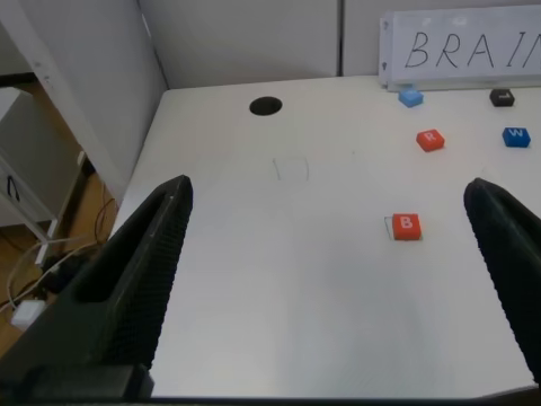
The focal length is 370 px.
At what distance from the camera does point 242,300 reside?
0.404 meters

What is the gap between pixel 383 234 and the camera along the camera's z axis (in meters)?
0.440

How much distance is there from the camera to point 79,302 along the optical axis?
0.078 meters

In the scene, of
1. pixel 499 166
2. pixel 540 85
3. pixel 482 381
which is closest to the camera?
pixel 482 381

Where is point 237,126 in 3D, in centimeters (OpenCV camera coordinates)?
(-5.4, -12.8, 61.8)

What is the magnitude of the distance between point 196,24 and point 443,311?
59.1cm

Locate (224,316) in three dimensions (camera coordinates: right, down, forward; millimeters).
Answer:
(-48, 121, 394)

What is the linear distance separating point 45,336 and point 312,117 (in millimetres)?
579

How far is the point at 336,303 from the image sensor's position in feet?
1.272

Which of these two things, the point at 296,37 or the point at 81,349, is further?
the point at 296,37

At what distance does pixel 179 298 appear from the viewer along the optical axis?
414mm

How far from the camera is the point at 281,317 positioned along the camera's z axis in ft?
1.264

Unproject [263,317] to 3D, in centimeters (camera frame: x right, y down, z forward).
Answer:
(-0.7, 12.1, 38.8)

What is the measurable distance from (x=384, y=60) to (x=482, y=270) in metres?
0.400

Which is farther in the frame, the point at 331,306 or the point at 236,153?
the point at 236,153

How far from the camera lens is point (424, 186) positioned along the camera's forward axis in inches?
19.06

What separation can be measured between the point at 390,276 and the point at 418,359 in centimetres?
9.2

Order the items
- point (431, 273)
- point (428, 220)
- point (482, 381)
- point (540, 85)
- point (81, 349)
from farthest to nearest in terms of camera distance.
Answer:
point (540, 85) > point (428, 220) > point (431, 273) > point (482, 381) > point (81, 349)

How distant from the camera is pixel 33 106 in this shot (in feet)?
4.407

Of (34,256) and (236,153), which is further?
(34,256)

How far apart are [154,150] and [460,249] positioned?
1.544ft

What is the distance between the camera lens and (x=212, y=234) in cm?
47.1
